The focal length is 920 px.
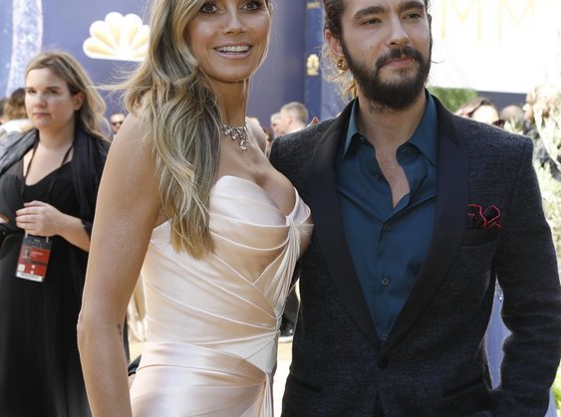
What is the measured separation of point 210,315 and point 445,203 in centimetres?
54

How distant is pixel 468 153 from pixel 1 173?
2361mm

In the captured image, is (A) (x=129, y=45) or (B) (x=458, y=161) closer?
(B) (x=458, y=161)

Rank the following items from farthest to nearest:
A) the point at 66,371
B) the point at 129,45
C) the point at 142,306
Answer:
the point at 129,45 → the point at 142,306 → the point at 66,371

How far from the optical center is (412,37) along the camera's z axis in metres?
2.02

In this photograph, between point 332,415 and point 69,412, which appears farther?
point 69,412

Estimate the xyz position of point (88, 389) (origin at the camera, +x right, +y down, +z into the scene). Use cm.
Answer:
(-37, 35, 180)

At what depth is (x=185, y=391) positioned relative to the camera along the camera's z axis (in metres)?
1.93

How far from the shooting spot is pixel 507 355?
207cm

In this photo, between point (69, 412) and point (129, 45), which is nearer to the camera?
point (69, 412)

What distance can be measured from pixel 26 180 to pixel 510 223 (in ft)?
7.53

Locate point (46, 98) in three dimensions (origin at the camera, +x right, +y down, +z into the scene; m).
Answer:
(-0.93, -0.44, 3.69)

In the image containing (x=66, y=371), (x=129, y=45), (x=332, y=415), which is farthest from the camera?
(x=129, y=45)

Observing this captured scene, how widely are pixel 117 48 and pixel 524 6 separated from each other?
7875 millimetres

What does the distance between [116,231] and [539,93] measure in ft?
15.6

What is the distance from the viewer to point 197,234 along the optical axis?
1861 mm

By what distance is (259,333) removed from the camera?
2000 mm

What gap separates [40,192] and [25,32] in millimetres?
8820

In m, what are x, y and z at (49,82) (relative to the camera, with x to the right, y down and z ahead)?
(-0.92, -0.50, 3.69)

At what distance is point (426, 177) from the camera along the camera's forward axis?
200 cm

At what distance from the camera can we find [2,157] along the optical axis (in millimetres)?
3848

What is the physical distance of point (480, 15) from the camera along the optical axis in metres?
16.0

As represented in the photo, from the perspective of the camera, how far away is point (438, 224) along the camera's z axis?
1.91 metres
